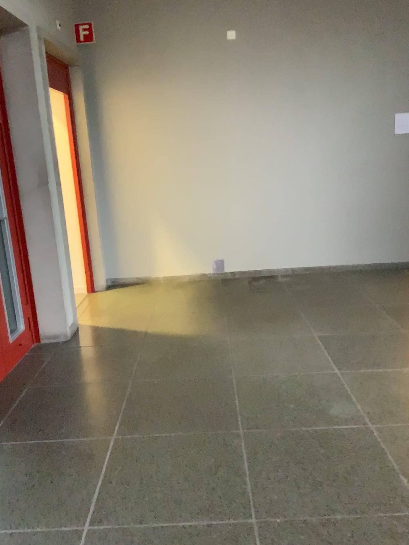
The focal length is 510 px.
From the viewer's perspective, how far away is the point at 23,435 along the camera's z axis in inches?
109

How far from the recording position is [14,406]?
3.10 metres

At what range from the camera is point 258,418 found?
2834 mm

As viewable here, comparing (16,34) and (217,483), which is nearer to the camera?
(217,483)

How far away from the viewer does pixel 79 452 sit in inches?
102

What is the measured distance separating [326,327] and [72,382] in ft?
6.69

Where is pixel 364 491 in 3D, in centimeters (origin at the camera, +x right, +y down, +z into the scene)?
(69, 94, 221)

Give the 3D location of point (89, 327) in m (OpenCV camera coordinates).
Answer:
(-1.00, 0.47, 4.42)

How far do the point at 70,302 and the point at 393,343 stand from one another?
2.59 m

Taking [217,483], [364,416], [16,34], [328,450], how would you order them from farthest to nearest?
[16,34], [364,416], [328,450], [217,483]

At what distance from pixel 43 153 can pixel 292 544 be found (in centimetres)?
323

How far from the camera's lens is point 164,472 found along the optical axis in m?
2.41

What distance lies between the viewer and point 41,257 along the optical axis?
408 centimetres

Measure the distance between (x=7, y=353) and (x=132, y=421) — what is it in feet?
4.12

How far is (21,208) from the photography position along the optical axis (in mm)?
3921

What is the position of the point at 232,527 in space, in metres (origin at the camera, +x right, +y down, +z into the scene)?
(0.11, 1.01, 2.04)

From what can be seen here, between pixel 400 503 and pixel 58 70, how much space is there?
4.49m

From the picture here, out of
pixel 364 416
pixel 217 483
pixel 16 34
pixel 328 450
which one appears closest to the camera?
pixel 217 483

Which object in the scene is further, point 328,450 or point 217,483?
point 328,450

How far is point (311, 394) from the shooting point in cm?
307

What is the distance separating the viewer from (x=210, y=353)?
377cm

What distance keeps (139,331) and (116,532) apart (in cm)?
229
